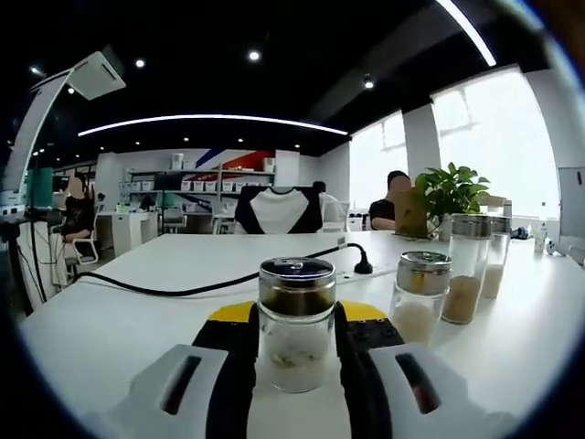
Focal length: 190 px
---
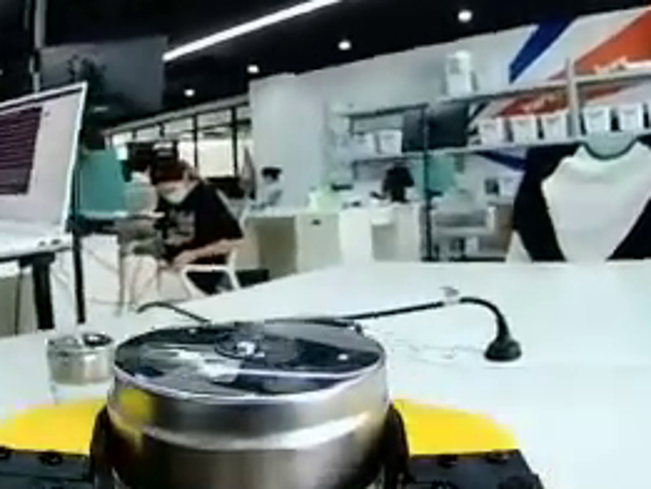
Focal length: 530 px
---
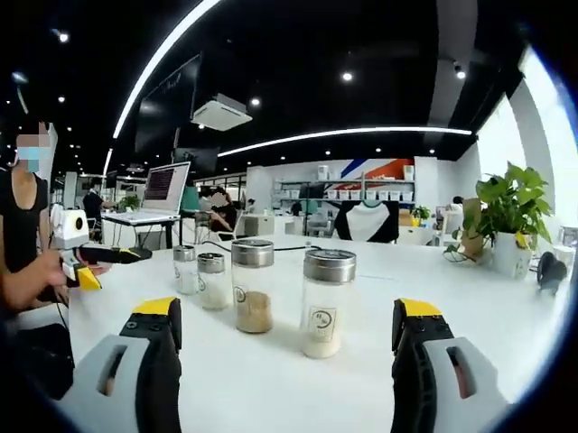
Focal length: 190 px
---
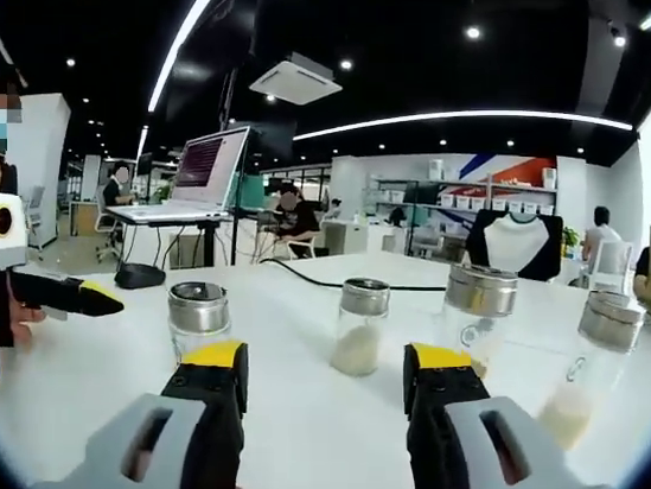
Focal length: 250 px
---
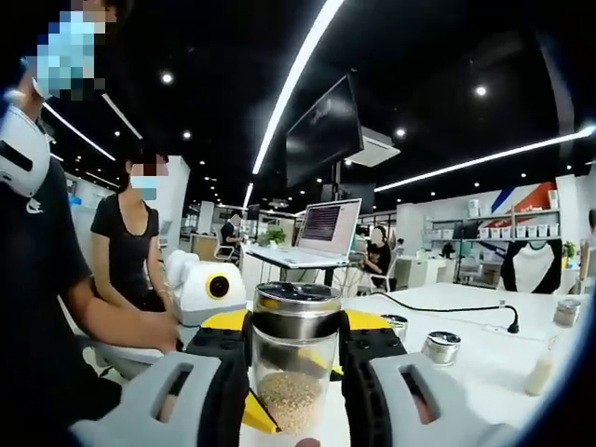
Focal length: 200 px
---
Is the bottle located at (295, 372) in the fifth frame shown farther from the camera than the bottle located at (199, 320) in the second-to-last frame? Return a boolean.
False
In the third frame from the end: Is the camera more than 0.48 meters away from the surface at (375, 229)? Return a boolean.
True
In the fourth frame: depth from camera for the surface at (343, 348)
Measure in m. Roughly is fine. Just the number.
0.2
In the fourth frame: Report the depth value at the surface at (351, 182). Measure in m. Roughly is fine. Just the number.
5.5
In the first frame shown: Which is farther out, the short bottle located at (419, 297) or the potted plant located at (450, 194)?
potted plant
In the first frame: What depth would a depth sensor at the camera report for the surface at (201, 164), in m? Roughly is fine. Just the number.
4.5
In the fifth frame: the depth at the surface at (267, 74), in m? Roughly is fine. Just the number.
2.1
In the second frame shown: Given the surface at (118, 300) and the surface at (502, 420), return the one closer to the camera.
surface at (502, 420)
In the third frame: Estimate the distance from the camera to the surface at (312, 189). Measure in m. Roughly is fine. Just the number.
4.0
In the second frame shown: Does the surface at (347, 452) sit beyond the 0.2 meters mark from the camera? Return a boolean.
False
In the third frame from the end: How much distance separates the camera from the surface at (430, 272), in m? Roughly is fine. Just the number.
0.4
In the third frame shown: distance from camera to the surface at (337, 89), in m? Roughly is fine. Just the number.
2.6
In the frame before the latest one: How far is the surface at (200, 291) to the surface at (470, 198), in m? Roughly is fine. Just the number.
5.1
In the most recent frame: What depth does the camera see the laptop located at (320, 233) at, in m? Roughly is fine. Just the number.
0.8
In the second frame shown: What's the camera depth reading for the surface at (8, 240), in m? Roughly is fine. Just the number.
0.7
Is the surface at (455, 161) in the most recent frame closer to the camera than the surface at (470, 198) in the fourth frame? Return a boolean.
True
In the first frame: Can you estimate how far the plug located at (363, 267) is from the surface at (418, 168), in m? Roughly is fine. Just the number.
2.7
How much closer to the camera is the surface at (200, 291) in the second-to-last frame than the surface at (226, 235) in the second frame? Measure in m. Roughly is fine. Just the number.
2.4
